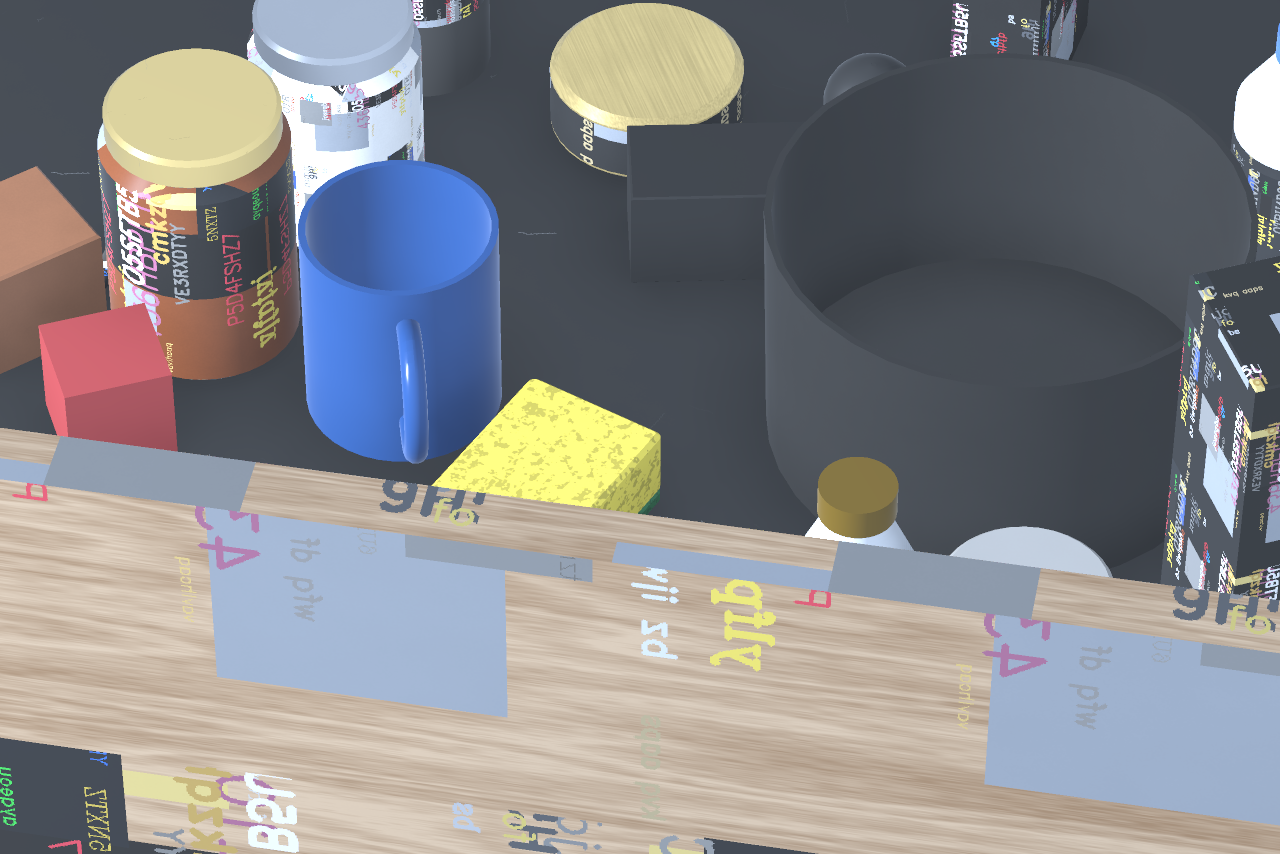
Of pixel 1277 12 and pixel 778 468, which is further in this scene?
pixel 1277 12

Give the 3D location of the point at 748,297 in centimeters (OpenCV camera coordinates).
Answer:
(4.6, -5.5, 249.0)

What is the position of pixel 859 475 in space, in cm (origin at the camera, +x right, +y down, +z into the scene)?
(8.2, 1.8, 217.3)

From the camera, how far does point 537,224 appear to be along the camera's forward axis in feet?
8.277

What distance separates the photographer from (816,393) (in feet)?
7.695

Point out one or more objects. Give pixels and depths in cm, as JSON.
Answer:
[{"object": "pot", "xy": [995, 281], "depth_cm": 249.2}, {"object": "block", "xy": [109, 379], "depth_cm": 238.8}]

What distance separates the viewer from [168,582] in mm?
1659

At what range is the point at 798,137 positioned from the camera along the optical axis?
7.844ft

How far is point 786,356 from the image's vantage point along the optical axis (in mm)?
2360

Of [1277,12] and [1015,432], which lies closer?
[1015,432]

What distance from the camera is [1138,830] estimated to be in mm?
1656

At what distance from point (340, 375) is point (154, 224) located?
0.098 m

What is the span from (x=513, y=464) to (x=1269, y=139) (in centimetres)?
34.6

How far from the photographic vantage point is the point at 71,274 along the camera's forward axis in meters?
2.442

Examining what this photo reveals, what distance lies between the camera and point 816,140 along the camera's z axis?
2407 millimetres

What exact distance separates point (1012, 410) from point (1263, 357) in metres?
0.172

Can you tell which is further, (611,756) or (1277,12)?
(1277,12)

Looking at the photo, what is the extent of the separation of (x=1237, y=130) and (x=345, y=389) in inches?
15.33
